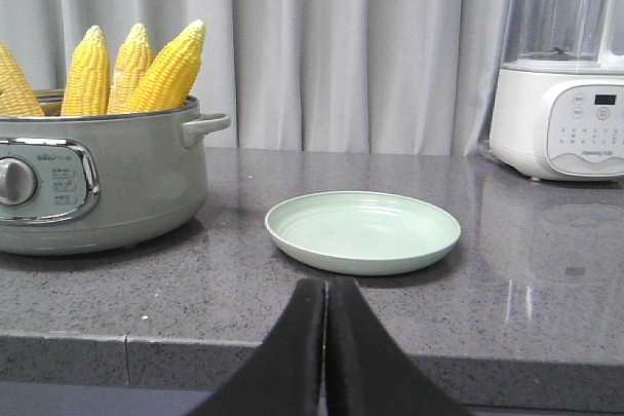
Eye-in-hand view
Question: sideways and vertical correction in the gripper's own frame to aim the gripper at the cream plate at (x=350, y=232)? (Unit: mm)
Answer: The alignment correction needed for the cream plate at (x=350, y=232) in the gripper frame is 27 mm to the right and 168 mm down.

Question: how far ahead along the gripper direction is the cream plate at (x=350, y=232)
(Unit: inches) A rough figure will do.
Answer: Something like 15 in.

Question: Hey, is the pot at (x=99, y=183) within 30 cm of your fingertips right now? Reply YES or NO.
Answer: NO.

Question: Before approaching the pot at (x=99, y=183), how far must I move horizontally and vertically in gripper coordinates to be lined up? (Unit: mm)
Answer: The alignment correction needed for the pot at (x=99, y=183) in the gripper frame is 195 mm to the left and 84 mm down.

